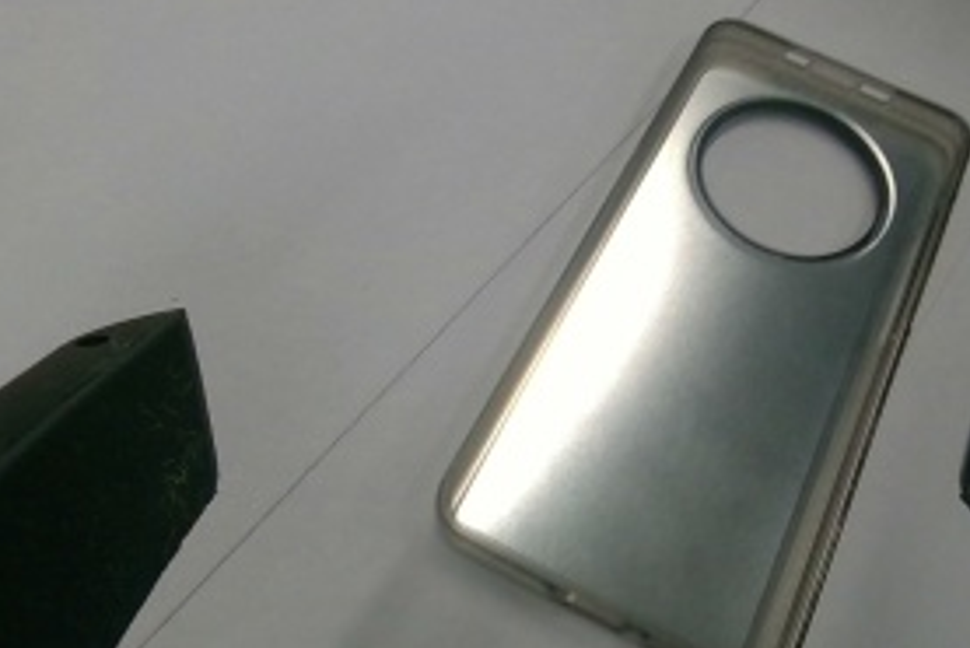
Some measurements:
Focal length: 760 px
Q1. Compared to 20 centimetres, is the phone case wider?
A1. No.

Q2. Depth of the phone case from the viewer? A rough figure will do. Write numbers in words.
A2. Eighteen centimetres.

